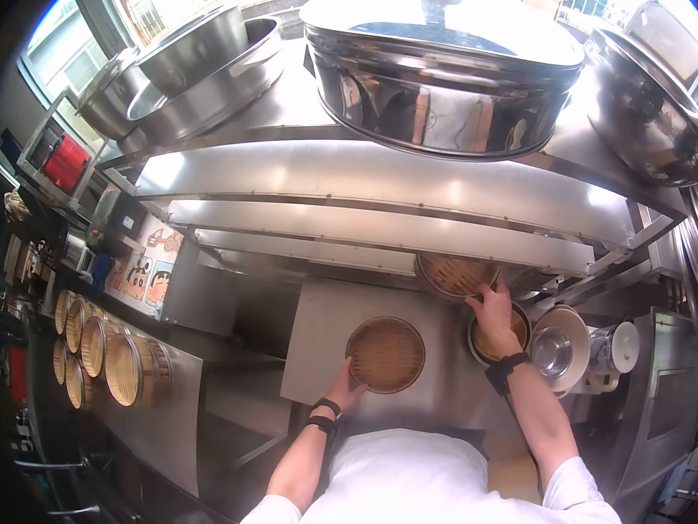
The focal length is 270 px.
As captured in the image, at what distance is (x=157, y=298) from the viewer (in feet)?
2.978

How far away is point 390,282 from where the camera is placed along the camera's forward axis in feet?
2.830

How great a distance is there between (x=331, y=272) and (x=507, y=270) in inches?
21.27

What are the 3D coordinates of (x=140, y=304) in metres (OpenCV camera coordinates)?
(-0.935, 0.186, 0.913)

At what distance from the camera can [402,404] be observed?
112.4 centimetres

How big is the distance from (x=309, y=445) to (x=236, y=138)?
3.098 ft

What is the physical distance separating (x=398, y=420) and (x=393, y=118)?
133.3 cm

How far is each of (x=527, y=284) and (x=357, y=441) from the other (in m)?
0.616

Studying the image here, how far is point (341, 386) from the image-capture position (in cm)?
59.2

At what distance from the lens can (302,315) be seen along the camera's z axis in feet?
2.720

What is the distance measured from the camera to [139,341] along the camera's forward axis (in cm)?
58.5

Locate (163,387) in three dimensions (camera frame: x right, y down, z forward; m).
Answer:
(-0.547, 0.355, 0.573)

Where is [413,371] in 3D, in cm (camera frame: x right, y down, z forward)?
(17.8, 31.0, 69.4)

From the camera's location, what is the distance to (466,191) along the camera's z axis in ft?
1.247

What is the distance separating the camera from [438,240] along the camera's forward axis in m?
0.545

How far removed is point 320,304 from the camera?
0.839 m

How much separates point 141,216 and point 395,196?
1.331 metres
